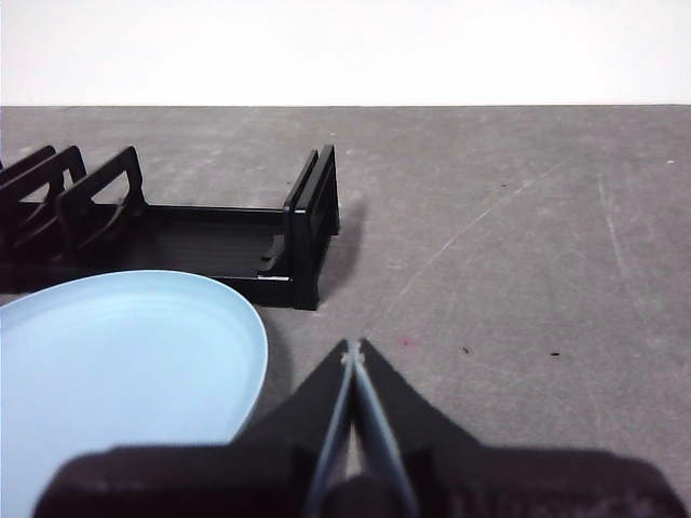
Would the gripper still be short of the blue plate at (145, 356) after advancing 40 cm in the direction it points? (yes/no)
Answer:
No.
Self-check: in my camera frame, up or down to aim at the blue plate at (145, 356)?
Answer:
down
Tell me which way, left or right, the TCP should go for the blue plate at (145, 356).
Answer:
left
